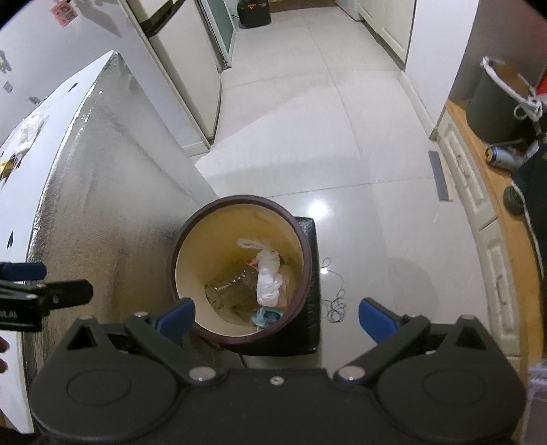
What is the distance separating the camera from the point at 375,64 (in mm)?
1185

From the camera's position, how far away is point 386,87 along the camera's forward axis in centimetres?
110.5

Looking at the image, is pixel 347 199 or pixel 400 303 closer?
pixel 400 303

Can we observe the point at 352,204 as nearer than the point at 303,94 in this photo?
Yes

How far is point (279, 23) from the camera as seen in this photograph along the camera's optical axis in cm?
152.6

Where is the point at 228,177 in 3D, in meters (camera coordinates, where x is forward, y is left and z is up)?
(1.059, 0.221, 0.255)

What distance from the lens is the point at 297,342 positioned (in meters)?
0.576

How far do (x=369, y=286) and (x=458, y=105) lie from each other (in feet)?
2.631

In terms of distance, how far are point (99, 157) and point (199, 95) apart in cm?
80.5

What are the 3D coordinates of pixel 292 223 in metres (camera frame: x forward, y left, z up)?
(0.396, -0.020, 0.022)

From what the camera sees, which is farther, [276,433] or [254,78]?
[254,78]

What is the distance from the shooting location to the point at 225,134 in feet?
3.770

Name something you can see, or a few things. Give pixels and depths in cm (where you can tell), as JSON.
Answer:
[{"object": "white plastic bag", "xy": [268, 279], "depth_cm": 49.6}, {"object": "clear plastic bottle", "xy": [232, 286]}, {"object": "blue-white wrapper", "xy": [267, 315], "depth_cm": 54.8}, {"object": "crumpled white tissue", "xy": [29, 132]}, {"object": "thin cord", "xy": [337, 301]}, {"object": "round brown-rimmed trash bin", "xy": [239, 200], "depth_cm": 43.0}]

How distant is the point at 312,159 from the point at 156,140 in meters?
0.683

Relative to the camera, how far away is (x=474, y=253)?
776 millimetres

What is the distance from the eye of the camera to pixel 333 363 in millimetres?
765

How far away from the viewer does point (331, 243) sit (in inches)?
35.29

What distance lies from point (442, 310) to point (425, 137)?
0.762 meters
